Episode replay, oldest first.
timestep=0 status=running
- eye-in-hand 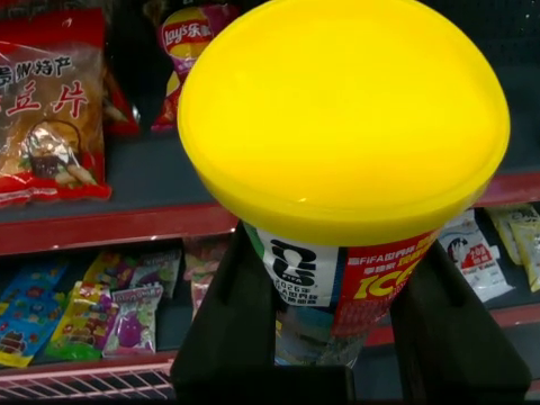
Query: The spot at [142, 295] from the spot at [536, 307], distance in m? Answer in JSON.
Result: {"result_m": 0.872}
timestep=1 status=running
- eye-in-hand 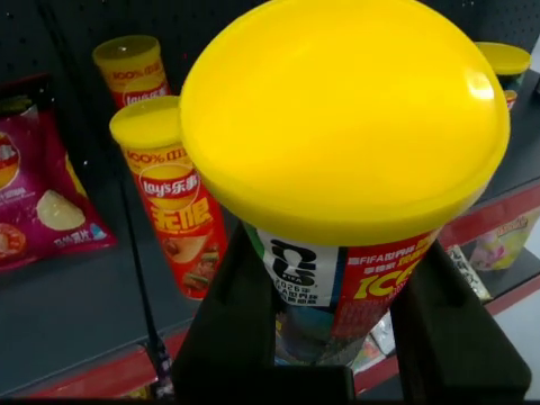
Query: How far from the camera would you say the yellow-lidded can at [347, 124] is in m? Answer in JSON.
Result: {"result_m": 0.059}
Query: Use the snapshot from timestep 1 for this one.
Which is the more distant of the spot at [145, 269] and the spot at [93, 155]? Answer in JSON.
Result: {"result": "spot at [93, 155]"}
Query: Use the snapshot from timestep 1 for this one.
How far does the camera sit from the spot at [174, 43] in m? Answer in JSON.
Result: {"result_m": 0.503}
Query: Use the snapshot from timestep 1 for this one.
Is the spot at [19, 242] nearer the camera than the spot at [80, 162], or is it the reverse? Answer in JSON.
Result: {"result": "spot at [19, 242]"}
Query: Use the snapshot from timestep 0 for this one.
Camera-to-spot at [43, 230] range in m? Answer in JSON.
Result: {"result_m": 0.457}
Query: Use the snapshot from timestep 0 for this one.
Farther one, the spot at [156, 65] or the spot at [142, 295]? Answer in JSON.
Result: {"result": "spot at [142, 295]"}
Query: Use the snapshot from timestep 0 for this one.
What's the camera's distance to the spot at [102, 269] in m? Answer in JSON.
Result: {"result_m": 0.886}
